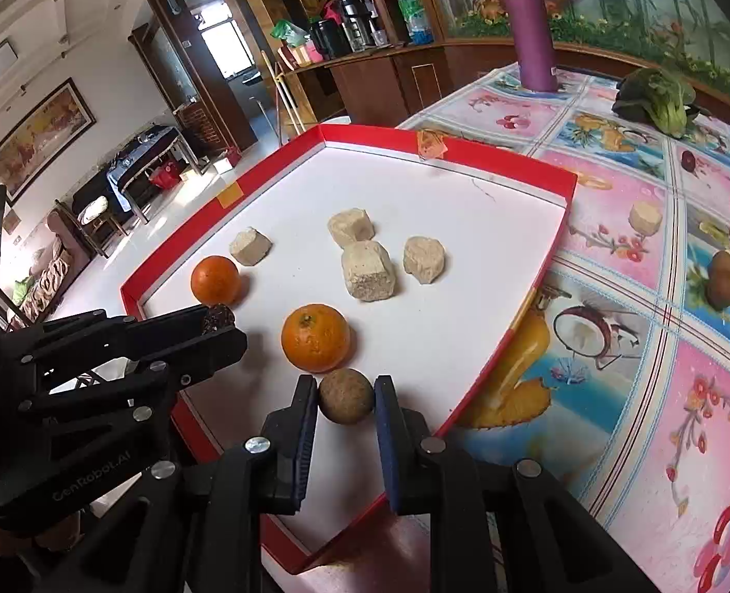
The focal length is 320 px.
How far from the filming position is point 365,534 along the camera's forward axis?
0.336ft

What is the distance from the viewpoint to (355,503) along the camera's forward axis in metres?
0.11

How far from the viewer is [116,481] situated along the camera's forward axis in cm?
5.9

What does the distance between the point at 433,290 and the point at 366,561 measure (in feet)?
0.45

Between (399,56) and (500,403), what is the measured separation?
1468 mm

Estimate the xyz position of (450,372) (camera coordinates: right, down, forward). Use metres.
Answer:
(0.039, 0.034, 0.138)

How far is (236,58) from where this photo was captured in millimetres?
3735

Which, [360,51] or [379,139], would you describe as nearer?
[379,139]

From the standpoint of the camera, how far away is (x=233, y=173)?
107.47 inches

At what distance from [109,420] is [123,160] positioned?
3.86m

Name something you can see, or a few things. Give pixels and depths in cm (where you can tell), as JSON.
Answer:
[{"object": "table", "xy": [632, 417]}, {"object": "longan", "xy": [345, 396], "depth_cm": 11.2}]

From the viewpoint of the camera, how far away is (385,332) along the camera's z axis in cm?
16.0

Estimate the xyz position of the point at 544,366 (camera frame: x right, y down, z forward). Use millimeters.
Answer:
(84, 32, 129)

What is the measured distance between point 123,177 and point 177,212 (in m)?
0.83

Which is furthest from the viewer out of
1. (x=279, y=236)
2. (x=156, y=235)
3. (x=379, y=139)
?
(x=156, y=235)

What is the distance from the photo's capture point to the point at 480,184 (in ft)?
0.72

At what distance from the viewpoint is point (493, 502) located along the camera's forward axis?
0.06 m
